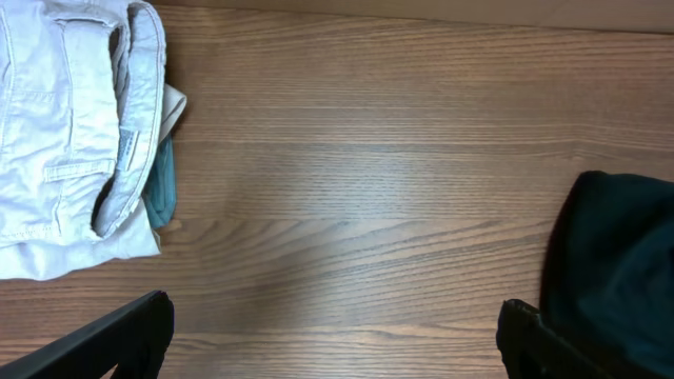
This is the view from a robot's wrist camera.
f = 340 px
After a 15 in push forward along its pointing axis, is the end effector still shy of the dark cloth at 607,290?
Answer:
no
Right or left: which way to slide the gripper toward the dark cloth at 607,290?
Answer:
right
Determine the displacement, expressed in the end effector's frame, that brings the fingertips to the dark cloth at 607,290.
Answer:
12.0 in right, 7.8 in down, 8.9 in forward
